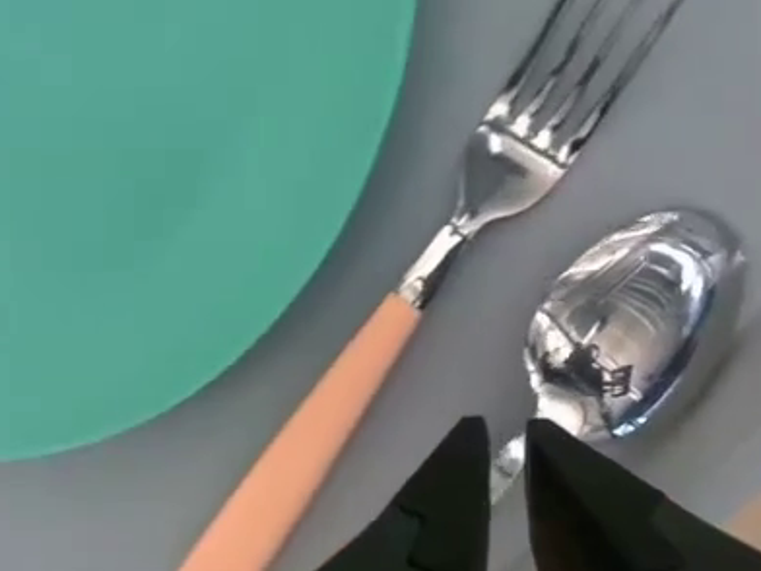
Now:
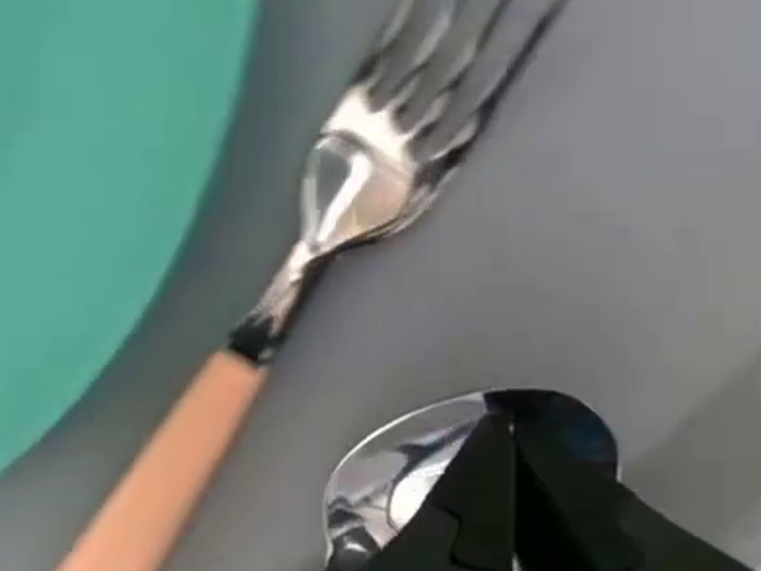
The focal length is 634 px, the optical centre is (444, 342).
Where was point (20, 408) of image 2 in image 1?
[227, 341]
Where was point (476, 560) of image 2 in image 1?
on the gripper
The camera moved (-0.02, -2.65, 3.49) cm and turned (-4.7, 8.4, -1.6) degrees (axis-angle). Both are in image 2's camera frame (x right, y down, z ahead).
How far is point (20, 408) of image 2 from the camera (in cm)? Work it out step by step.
In image 1: (227, 341)
Lens distortion: small
With the camera's turn undone = (227, 341) rotated by (4.7, -8.4, 1.6) degrees = (117, 279)
Disparity in y = 279 - 408 = -129 px
Pixels from centre = 279 - 342 = -63 px
Depth = (focal length * move down - pixels from centre * move ahead) / disparity = (634 * (-2.65) - (-63) * 3.49) / (-129) = (-1680.1 - (-219.87)) / (-129) = -1460.23 / (-129) = 11.3 cm
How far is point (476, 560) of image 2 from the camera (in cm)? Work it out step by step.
In image 1: it moves with the camera, so can't triangulate
Depth ~ 6.1 cm
